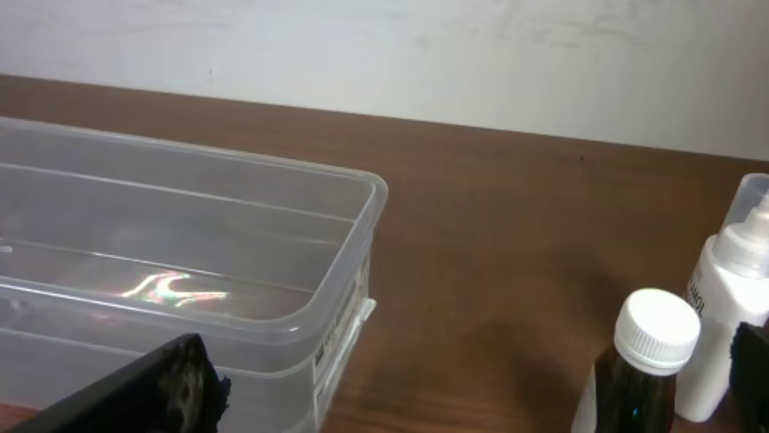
Prompt: Which half of the photo could you skip when looking for the bottle at x=621, y=426, right or left?
(1) right
(2) left
Response: (2) left

Prompt: Which edge of the image, left or right, is the gripper closer to than the bottle at x=621, y=426 is?
(1) right
(2) left
Response: (2) left

Prompt: Seen from the camera, would moving rightward make the gripper's sideways miss of the white cap at x=656, y=334 worse?
(1) yes
(2) no
Response: (2) no

Prompt: If you spun the picture half a turn, which of the bottle at x=621, y=426 or the white cap at x=656, y=334 would sit lower in the frame?
(1) the bottle
(2) the white cap
Response: (2) the white cap

